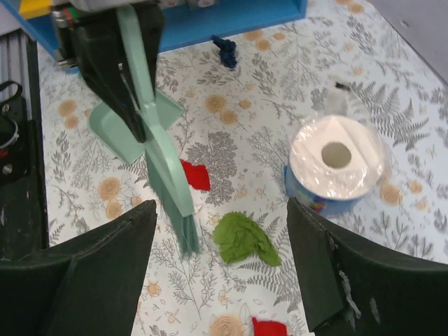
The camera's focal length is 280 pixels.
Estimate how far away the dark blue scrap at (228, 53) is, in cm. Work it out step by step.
True span ≈ 5.5 cm
Edge pixels: (222, 39), (234, 67)
Span in pixels = √((234 - 222)² + (67 - 39)²) = 30 px
Distance = focal length · true span / span in pixels = 280 · 5.5 / 30 = 51.3 cm
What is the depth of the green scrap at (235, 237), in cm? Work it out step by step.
True span ≈ 7.8 cm
Edge pixels: (212, 236), (268, 239)
Span in pixels = √((268 - 212)² + (239 - 236)²) = 56 px
Distance = focal length · true span / span in pixels = 280 · 7.8 / 56 = 39.0 cm
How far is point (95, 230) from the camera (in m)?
0.10
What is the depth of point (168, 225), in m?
0.43
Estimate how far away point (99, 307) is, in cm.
8.3
